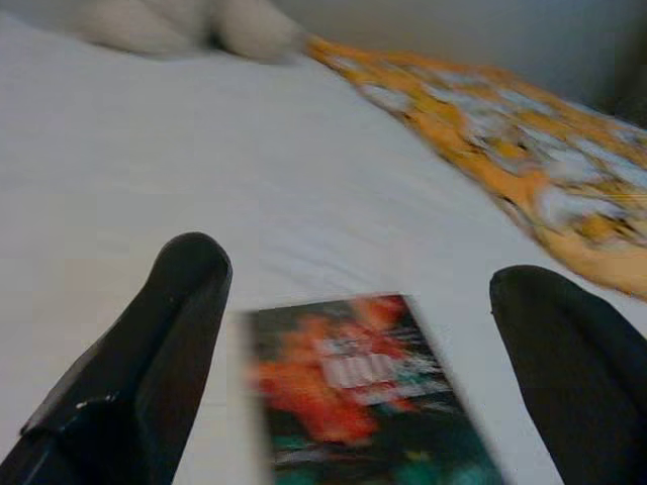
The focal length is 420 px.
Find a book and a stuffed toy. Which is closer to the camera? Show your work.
Book: pixel (362, 409), depth ~ 28.0 cm
Stuffed toy: pixel (253, 29), depth ~ 93.8 cm
Compare the depths: 28.0 < 93.8
Closer to the camera: book
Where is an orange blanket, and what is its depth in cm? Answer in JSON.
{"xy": [556, 162], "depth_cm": 71.3}
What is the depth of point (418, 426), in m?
0.276
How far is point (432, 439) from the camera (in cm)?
27.1
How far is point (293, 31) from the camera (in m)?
0.990
